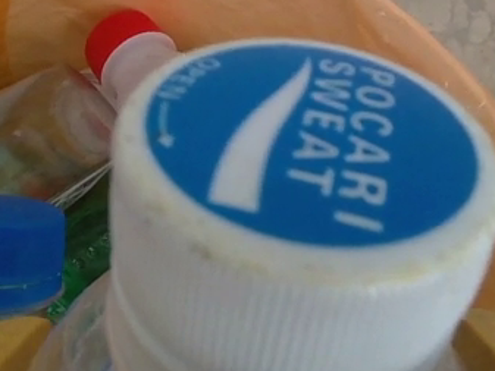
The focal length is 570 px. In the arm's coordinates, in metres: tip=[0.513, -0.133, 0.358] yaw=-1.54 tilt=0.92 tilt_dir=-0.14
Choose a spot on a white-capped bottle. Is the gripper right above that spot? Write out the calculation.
White-capped bottle: at (303, 178)
Going straight down, the gripper lands at: (242, 336)
Error right in the picture ≈ -0.004 m
Error up in the picture ≈ 0.012 m
Picture right, in the arm's axes = (cos(yaw), sin(yaw)) = (cos(-1.54), sin(-1.54)) = (0.031, -1.000)
Picture up, in the arm's axes = (-sin(yaw), cos(yaw)) = (1.000, 0.031)
Move = error right × picture right + error up × picture up = -0.004 × (0.031, -1.000) + 0.012 × (1.000, 0.031) = (0.012, 0.004) m
New position = tip + move = (0.513, -0.133) + (0.012, 0.004) = (0.525, -0.129) m
Length of the move = √(0.012² + 0.004²) = 0.013 m
Lined up (within 0.02 m)? 0.013 < 0.02, so yes
